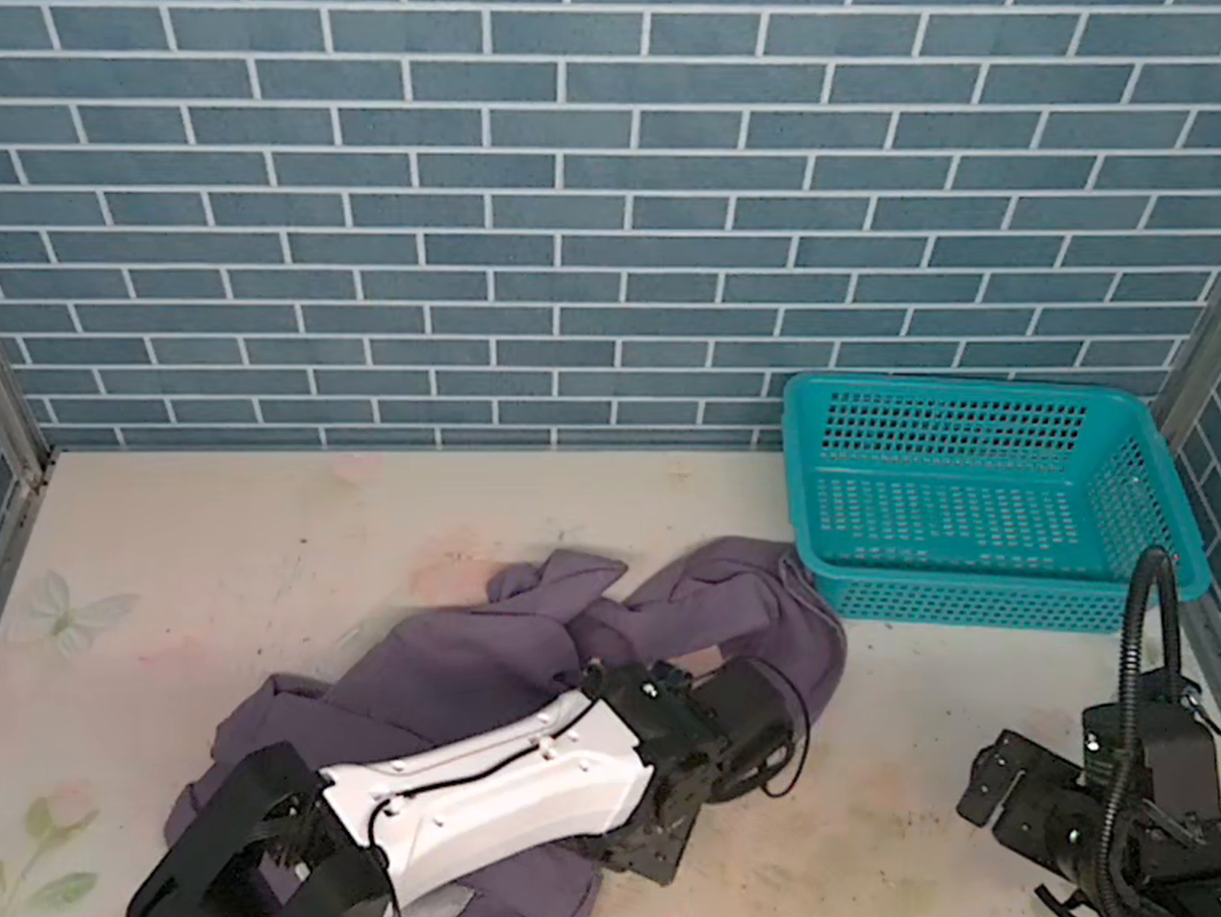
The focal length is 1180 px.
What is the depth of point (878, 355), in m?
1.180
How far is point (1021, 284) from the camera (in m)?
1.112
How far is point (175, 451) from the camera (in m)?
1.260
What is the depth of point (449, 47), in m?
0.932
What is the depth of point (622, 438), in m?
1.251
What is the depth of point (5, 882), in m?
0.931
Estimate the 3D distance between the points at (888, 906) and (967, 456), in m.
0.489
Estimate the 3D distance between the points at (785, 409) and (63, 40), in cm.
70.0
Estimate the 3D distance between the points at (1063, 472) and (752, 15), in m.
0.574
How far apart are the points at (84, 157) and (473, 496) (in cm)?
46.9
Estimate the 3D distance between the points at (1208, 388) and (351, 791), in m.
1.029
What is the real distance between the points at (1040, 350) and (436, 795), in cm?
89.2
